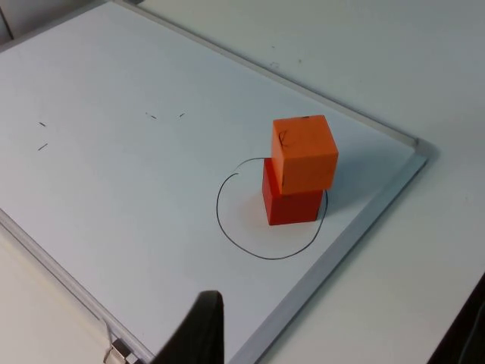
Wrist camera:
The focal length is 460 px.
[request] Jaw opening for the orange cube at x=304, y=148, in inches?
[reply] Probably around 2.4in.
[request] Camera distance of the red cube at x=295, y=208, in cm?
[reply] It's about 46.6cm away.
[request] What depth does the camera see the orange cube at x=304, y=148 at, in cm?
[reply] Estimated at 41.6cm.
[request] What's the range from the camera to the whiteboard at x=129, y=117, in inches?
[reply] Depth: 23.4in.
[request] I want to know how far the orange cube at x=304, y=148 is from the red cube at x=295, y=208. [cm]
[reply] Best guess: 7.4cm.
